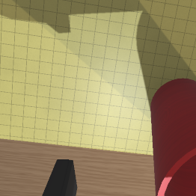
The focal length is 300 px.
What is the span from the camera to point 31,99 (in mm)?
242

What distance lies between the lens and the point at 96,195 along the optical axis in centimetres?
107.9

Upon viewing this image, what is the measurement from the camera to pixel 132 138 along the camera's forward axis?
25.2 cm

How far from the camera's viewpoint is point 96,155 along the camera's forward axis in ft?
3.343

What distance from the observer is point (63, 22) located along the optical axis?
0.218m

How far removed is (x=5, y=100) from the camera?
0.243 metres

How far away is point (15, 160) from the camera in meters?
1.035

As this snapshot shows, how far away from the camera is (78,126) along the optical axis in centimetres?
24.9

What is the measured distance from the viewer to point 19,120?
0.818ft
